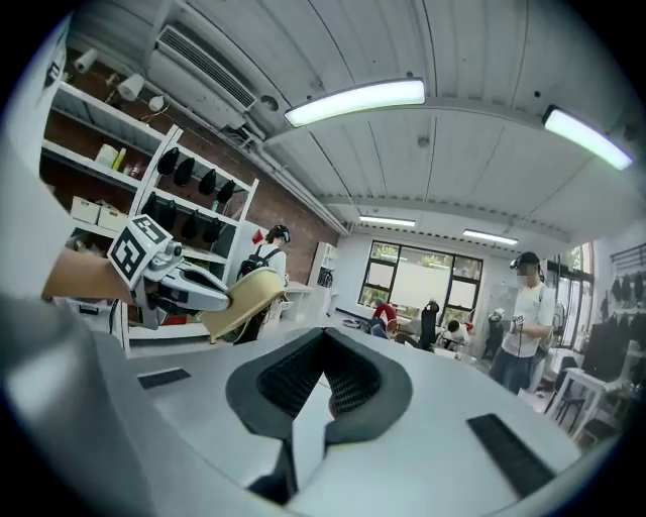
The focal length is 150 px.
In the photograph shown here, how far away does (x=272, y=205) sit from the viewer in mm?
2788

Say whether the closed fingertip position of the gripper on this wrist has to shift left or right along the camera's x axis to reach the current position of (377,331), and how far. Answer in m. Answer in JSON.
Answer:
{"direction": "right", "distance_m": 0.521}

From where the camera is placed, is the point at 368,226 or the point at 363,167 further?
the point at 368,226

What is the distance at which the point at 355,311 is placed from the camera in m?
4.671

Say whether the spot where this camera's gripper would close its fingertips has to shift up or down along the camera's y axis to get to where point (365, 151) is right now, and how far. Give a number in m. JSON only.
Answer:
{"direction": "up", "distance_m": 1.505}

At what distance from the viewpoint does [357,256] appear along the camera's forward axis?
4.991 m

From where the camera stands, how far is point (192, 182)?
150.4cm

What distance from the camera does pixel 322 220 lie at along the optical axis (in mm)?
4396

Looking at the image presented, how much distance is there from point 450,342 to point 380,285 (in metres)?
2.953

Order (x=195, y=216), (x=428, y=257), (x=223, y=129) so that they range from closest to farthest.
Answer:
1. (x=195, y=216)
2. (x=223, y=129)
3. (x=428, y=257)

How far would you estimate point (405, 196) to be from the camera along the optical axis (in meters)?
2.680

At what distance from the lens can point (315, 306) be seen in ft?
12.610

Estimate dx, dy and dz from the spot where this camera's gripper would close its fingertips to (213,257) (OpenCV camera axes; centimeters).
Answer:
(-116.7, -0.5, 131.6)

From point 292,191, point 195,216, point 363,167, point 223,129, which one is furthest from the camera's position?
point 292,191

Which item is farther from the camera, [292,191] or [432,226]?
[432,226]

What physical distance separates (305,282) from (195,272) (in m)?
4.072

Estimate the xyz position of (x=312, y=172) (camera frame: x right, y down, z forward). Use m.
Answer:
(-0.223, -1.605, 2.801)

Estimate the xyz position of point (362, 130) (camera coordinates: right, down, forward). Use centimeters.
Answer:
(48.2, -151.2, 155.4)

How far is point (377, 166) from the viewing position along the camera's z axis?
2139 millimetres

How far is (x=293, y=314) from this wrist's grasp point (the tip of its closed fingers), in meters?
3.259

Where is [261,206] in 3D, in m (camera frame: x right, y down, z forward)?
(-1.119, -0.852, 2.593)

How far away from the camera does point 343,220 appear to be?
5.054 metres

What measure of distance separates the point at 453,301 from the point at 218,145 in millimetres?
6439

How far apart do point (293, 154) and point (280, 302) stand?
253.2 centimetres

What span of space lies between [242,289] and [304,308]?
3408 mm

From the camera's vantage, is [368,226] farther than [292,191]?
Yes

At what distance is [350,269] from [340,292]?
0.848 metres
